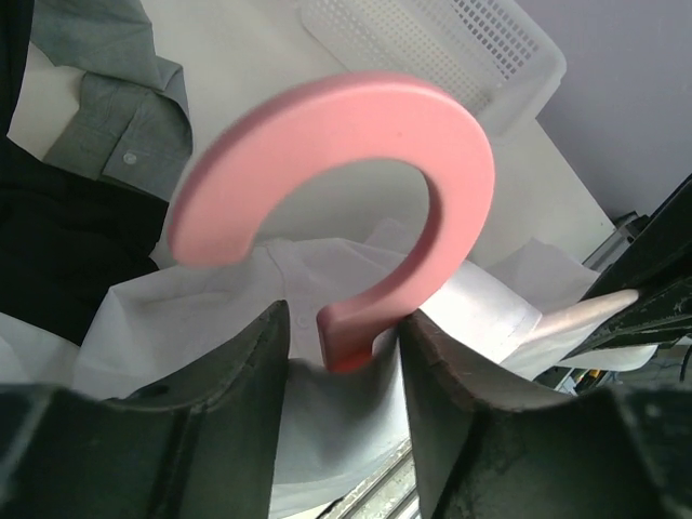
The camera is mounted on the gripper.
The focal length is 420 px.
### From where this photo was taken, how far away is the spot at (151, 82) (centimetres)? No need to be exact.
43 centimetres

### Guess how far the spot at (65, 280) is from the lens. I need it in centimetres. No need to be exact.
30 centimetres

### In this picture, how far from the camera is the spot at (78, 138) (centimetres)? No need to be exact.
40 centimetres

### Is the spot at (325, 244) nearer than 20 centimetres to the camera or not?
no

### What is the Euclidean distance between the spot at (611, 122) and the spot at (78, 138) (centimetres)? No need to be exact.
74 centimetres

### Does the spot at (348, 201) or the spot at (611, 122) sit farther from the camera?
the spot at (611, 122)

### Depth of the spot at (476, 250) from the viewer (centimetres)? No need to be exact.
55 centimetres

